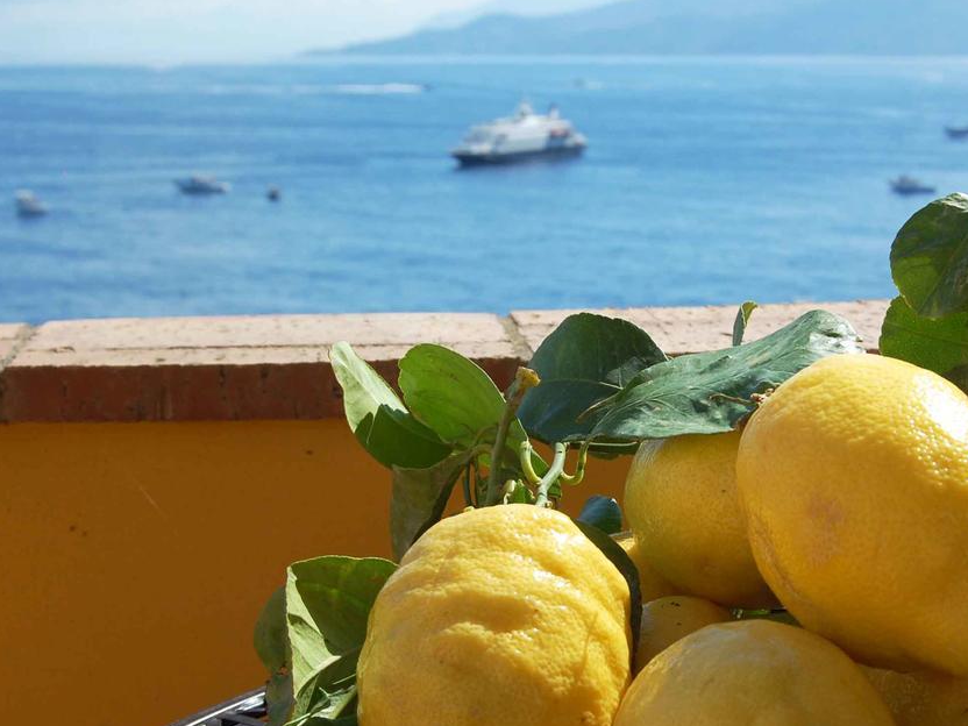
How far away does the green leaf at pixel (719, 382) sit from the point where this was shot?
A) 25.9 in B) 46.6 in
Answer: A) 25.9 in
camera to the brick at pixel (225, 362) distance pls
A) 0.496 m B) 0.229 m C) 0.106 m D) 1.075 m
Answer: D) 1.075 m
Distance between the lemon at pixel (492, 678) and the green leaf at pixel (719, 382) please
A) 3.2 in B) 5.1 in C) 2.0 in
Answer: B) 5.1 in
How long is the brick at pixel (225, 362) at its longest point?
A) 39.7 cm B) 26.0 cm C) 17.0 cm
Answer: B) 26.0 cm
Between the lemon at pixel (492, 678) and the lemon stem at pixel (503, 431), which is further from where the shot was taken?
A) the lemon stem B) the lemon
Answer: A) the lemon stem
